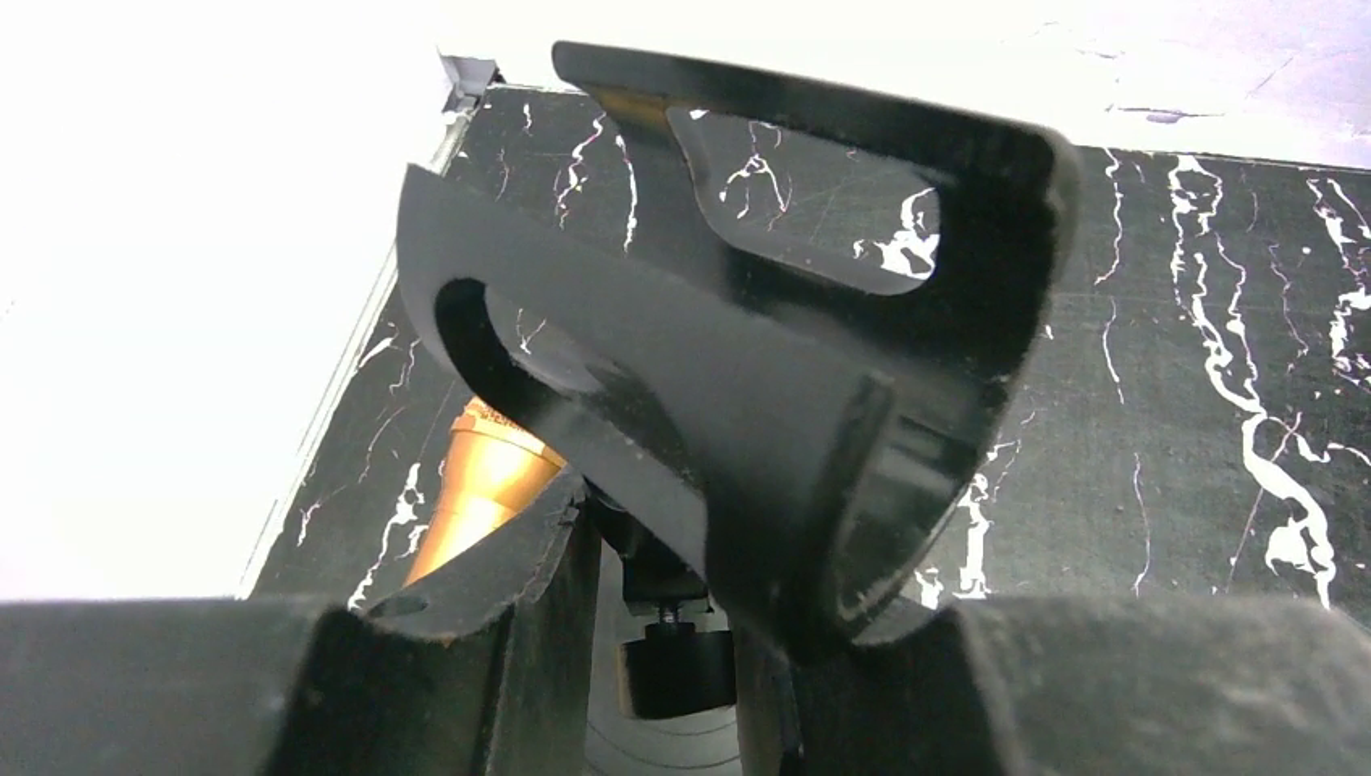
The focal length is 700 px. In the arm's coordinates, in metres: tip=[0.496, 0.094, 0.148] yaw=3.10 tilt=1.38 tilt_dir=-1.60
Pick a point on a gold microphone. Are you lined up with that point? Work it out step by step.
Gold microphone: at (501, 464)
Where the gripper would land if it went straight down: (689, 609)
Error right in the picture ≈ -0.065 m
Error up in the picture ≈ 0.042 m
Picture right, in the arm's axes = (cos(yaw), sin(yaw)) = (cos(3.10), sin(3.10)) = (-0.999, 0.042)
Picture up, in the arm's axes = (-sin(yaw), cos(yaw)) = (-0.042, -0.999)
Move = error right · picture right + error up · picture up = -0.065 · (-0.999, 0.042) + 0.042 · (-0.042, -0.999) = (0.063, -0.045) m
Target = tip + move = (0.496, 0.094) + (0.063, -0.045) = (0.559, 0.049) m
Length of the move = √(0.063² + (-0.045)²) = 0.077 m
Lined up (within 0.02 m)? 0.077 ≥ 0.02, so no
